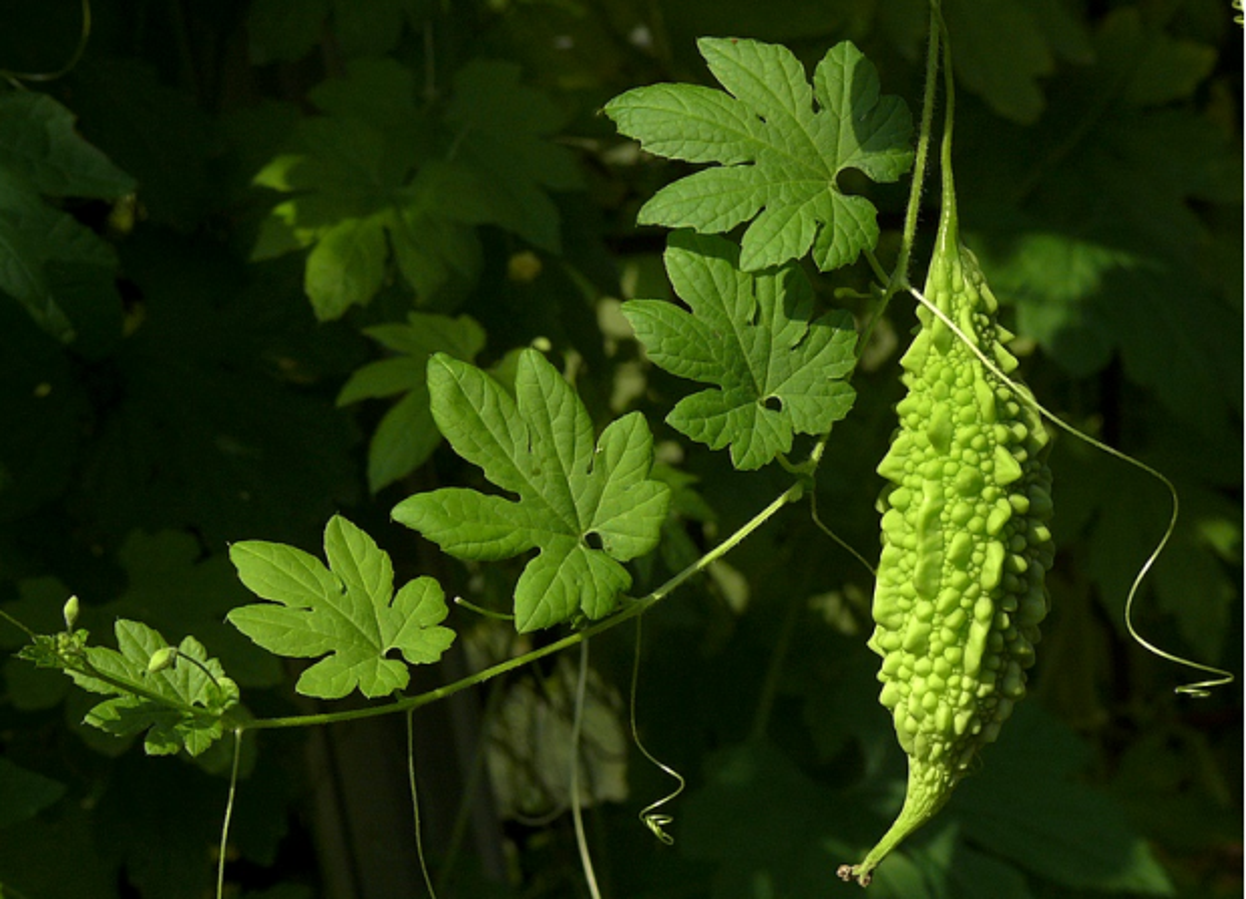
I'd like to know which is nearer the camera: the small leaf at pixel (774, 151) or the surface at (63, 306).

Of the two, the small leaf at pixel (774, 151) and the surface at (63, 306), the one nearest the camera is the small leaf at pixel (774, 151).

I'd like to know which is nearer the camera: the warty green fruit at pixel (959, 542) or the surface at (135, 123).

Of the two, the warty green fruit at pixel (959, 542) and the surface at (135, 123), the one nearest the camera is the warty green fruit at pixel (959, 542).

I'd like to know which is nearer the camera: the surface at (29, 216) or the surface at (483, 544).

Of the two, the surface at (29, 216) and the surface at (483, 544), the one nearest the camera is the surface at (483, 544).

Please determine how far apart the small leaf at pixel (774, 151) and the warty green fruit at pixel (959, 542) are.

The vector from the small leaf at pixel (774, 151) to the warty green fruit at pixel (959, 542) has a length of 0.101 metres.

